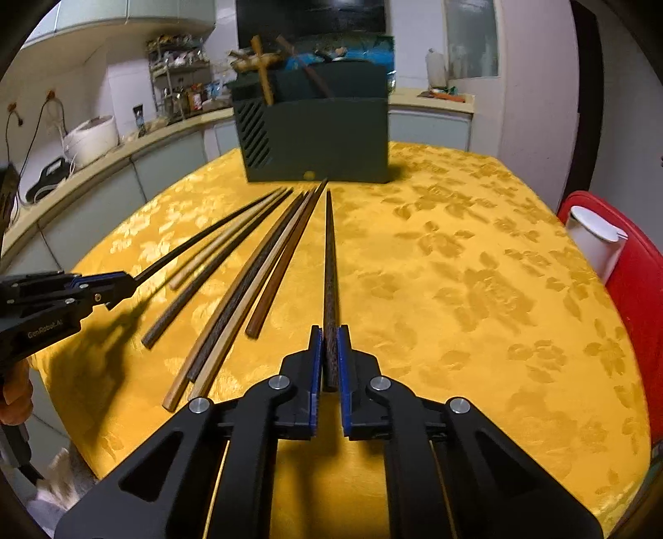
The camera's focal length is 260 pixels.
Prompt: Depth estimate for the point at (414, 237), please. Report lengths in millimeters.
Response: 220

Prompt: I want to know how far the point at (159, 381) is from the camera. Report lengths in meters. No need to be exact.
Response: 0.12

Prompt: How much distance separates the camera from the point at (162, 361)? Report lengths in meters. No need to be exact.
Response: 0.13

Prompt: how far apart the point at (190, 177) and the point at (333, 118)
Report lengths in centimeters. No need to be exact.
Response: 34

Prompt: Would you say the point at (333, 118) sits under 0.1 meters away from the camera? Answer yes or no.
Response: no

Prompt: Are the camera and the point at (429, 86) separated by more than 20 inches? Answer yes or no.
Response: yes

